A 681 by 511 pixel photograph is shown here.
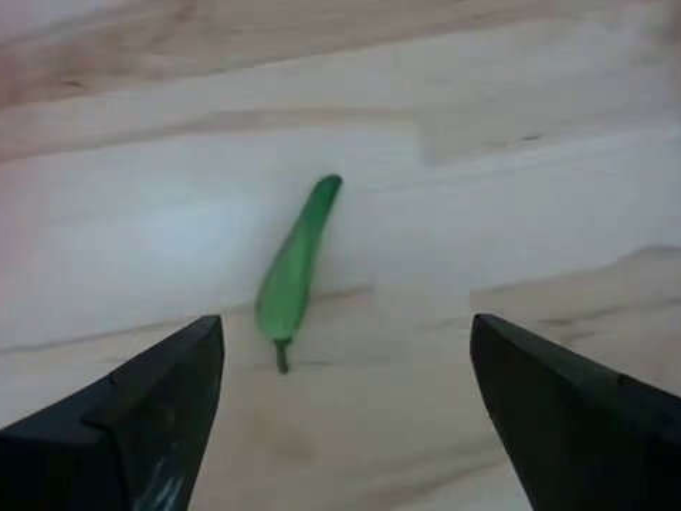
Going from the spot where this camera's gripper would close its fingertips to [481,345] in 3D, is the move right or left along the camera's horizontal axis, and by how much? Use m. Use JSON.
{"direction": "right", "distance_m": 0.029}

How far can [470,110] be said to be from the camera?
0.16 meters

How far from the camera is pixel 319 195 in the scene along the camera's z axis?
150 mm

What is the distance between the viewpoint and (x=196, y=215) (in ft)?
0.50

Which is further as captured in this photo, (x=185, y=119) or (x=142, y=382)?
(x=185, y=119)

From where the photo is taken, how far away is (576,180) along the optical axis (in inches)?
6.41

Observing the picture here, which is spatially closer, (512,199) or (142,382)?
(142,382)

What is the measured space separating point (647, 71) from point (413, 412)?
0.465ft

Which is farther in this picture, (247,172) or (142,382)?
(247,172)

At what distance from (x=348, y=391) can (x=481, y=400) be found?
4.4cm

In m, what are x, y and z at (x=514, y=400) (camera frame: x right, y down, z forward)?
(0.033, 0.028, 0.091)

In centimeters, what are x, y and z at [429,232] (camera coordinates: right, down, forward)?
(2.9, -0.8, 15.8)

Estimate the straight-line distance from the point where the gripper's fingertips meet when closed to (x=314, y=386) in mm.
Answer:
50

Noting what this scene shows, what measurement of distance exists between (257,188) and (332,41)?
0.185 feet

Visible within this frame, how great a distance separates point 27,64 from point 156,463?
14.7cm

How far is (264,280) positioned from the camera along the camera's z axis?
15.1 centimetres

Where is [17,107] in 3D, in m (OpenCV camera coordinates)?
(-0.109, -0.050, 0.147)

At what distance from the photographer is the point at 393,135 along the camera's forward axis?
158 mm

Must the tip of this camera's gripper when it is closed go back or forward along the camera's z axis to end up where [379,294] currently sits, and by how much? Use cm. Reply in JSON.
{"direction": "forward", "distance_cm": 4.5}

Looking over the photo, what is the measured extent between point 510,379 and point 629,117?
0.12 m

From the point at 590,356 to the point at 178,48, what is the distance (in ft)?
0.57

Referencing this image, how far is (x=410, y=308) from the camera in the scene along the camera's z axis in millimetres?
156

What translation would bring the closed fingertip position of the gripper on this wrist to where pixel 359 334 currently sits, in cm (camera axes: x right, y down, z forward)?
(0.4, 0.7, 4.4)

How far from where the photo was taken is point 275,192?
0.15 m

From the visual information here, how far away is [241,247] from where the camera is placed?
5.98 inches
